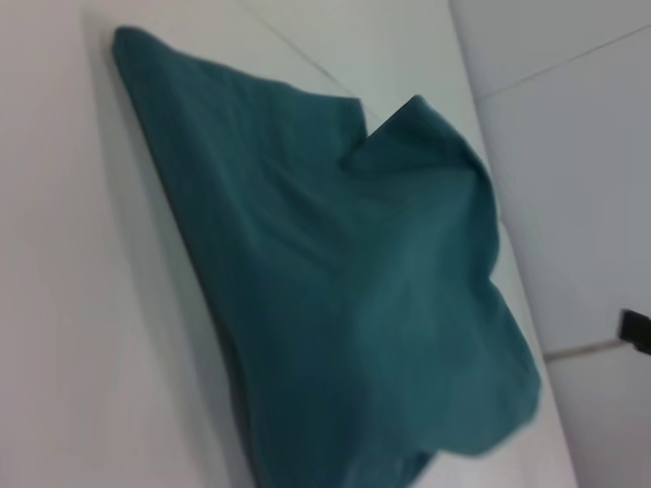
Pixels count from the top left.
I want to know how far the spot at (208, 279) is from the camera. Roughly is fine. I'd say 27 cm.
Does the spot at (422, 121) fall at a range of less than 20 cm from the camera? No
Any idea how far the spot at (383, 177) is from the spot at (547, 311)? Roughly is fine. Around 49 cm, point to point.
